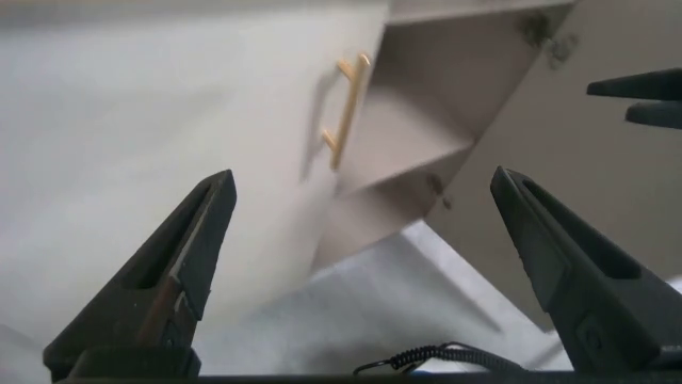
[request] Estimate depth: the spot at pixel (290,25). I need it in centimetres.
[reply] 31.4 centimeters
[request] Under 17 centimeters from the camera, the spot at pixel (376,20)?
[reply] no
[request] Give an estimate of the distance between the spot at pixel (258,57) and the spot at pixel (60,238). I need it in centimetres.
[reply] 27.3 centimeters
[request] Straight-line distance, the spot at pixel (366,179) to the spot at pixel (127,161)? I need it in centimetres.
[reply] 33.9 centimeters
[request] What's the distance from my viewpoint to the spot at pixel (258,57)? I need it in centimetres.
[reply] 32.1 centimeters
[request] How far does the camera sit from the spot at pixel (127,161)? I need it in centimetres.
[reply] 32.6 centimeters
